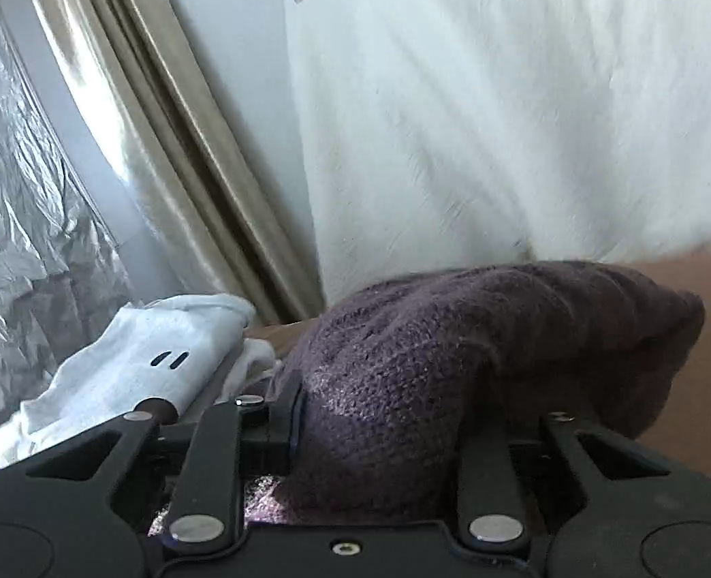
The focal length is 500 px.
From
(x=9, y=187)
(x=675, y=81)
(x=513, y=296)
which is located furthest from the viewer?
(x=9, y=187)

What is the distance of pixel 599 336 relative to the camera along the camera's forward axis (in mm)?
110

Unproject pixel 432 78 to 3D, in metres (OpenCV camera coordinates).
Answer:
(0.110, -0.298, 0.661)

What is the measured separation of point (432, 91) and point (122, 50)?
76.6 centimetres

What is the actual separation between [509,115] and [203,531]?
66.3cm

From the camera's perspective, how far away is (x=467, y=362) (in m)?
0.088

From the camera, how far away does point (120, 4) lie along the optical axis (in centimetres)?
98.1

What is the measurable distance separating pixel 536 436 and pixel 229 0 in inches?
49.65

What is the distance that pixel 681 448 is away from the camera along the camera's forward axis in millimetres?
302

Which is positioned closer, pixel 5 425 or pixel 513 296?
pixel 513 296

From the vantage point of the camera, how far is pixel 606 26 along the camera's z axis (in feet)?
1.779

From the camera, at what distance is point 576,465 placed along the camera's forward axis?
0.234ft

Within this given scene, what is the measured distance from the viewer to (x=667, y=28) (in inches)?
19.73

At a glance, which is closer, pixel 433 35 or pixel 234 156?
pixel 433 35

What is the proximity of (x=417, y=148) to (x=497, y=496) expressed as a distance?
0.704 m

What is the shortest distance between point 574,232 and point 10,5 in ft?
4.078

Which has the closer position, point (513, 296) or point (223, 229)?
point (513, 296)

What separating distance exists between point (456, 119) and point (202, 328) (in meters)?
0.443

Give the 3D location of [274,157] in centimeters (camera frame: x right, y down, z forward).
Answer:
(-20.9, -33.7, 124.9)

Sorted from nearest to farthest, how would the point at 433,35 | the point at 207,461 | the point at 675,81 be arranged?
1. the point at 207,461
2. the point at 675,81
3. the point at 433,35

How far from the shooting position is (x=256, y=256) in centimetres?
123.9

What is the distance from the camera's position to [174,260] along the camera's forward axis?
1111 mm

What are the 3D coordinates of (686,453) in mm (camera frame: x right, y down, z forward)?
(244, 123, 296)
